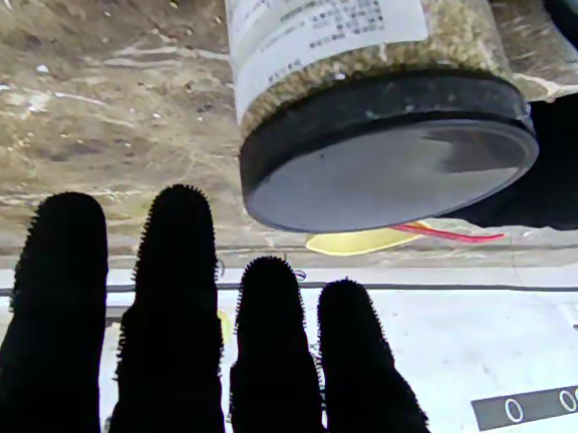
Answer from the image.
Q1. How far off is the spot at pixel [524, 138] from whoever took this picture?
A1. approximately 138 millimeters

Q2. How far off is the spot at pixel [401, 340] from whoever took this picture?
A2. approximately 687 millimeters

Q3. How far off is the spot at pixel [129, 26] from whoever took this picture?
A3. approximately 215 millimeters

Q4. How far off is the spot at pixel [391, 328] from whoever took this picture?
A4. approximately 690 millimeters

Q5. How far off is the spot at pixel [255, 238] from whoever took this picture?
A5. approximately 537 millimeters

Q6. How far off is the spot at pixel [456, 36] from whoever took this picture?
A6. approximately 133 millimeters

